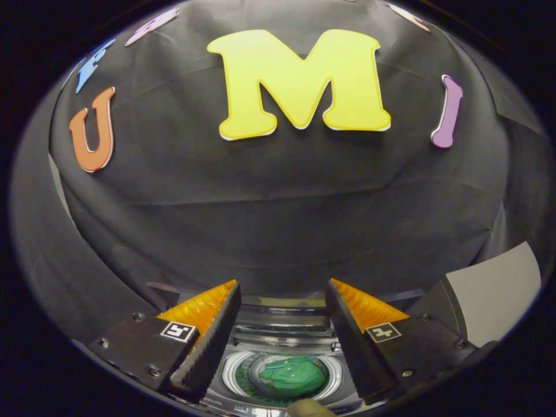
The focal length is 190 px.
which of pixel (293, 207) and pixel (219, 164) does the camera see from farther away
pixel (293, 207)
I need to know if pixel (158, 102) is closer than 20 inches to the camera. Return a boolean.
true
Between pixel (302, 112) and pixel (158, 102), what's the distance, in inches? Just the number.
13.1
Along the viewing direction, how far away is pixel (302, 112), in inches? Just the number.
12.4
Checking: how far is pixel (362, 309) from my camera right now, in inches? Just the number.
3.7
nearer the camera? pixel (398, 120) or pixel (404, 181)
pixel (398, 120)
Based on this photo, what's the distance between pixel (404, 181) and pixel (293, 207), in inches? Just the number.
12.2
